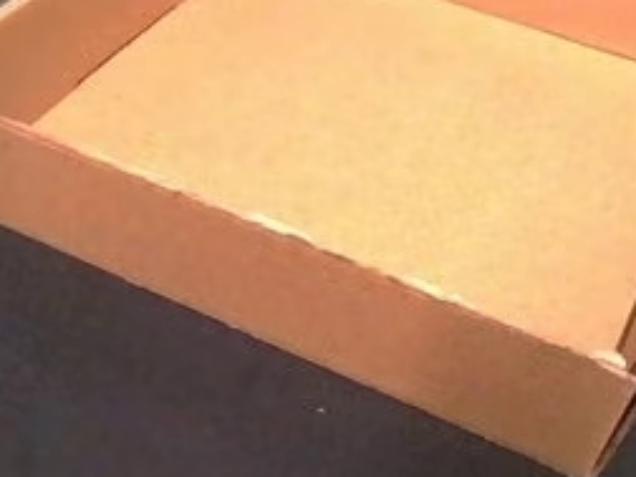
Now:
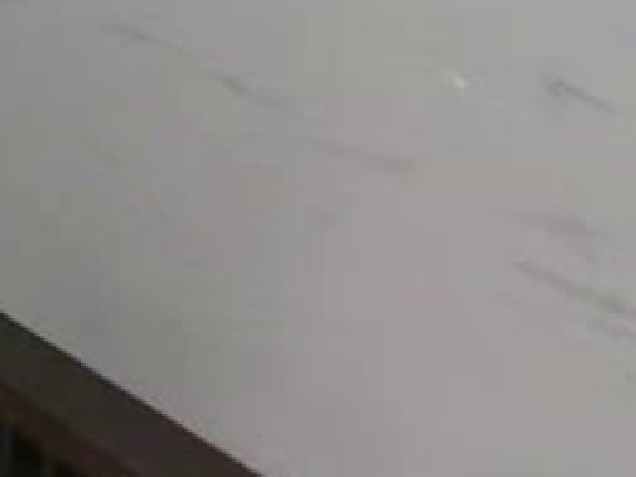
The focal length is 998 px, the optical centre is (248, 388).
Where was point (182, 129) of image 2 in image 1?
out of view
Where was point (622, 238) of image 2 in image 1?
out of view
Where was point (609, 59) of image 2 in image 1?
out of view
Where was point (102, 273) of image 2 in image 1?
out of view
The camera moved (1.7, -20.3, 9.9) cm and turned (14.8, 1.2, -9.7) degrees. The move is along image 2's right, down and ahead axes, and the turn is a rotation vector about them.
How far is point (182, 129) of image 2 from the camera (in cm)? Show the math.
Match in image 1: out of view, so can't triangulate
Estimated depth ≈ 40.5 cm
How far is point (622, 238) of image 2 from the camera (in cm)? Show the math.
Match in image 1: out of view, so can't triangulate
Estimated depth ≈ 31.5 cm
